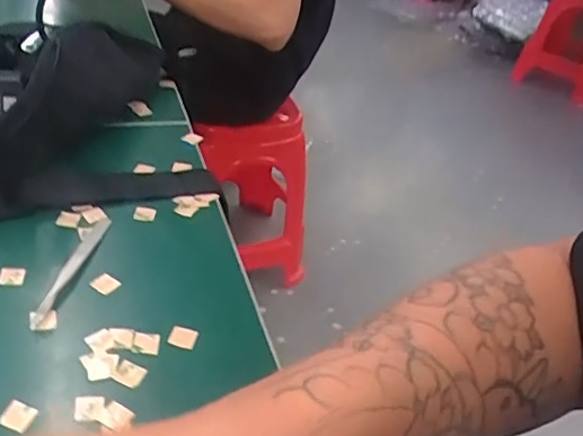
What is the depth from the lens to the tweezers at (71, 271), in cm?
42.7
